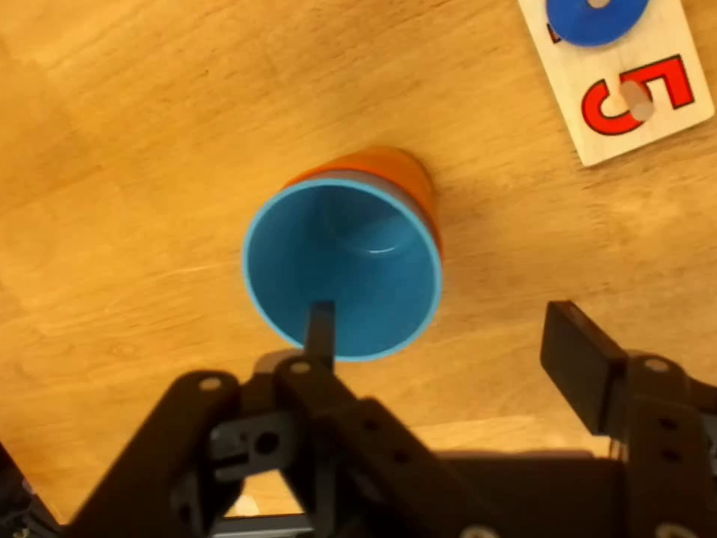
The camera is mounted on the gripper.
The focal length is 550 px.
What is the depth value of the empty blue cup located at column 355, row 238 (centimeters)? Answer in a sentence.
The distance from the camera to the empty blue cup located at column 355, row 238 is 30.4 centimeters.
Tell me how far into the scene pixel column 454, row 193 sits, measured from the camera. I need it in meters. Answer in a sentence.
Looking through the camera, pixel column 454, row 193 is about 0.288 meters away.
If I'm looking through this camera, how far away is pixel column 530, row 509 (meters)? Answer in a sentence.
From the lens, pixel column 530, row 509 is about 0.084 meters away.
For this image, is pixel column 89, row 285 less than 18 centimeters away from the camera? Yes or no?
no
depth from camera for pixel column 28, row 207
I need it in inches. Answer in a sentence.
The depth of pixel column 28, row 207 is 15.4 inches.
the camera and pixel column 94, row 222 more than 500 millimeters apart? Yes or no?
no
